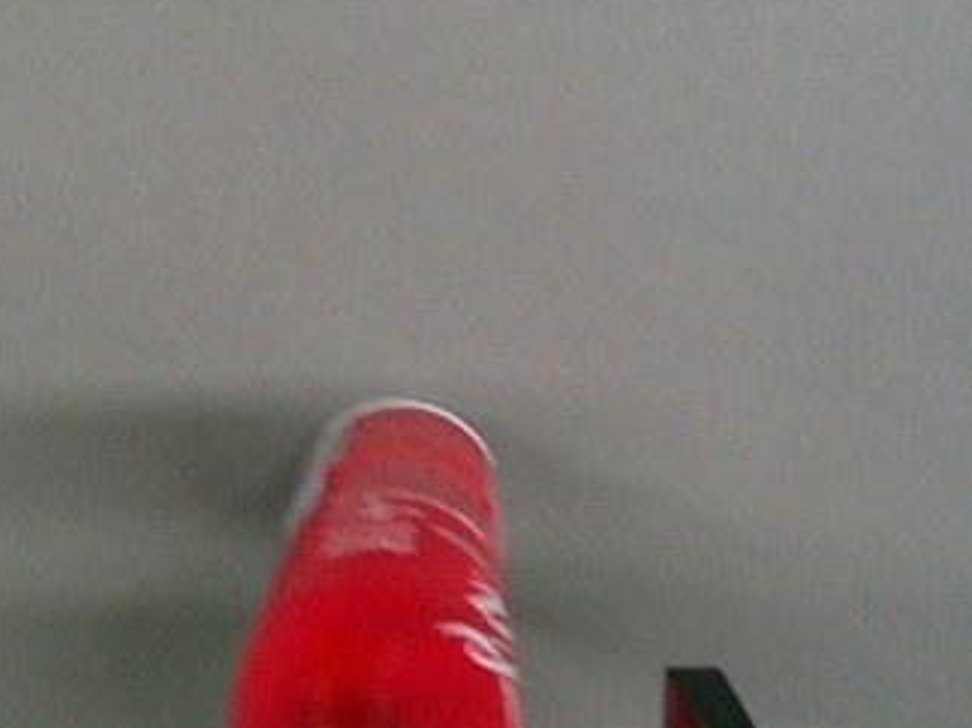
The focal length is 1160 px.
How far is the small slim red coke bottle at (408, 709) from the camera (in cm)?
18.0
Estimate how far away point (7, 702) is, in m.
0.330
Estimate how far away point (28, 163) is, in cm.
29.7
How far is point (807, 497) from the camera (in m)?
0.313
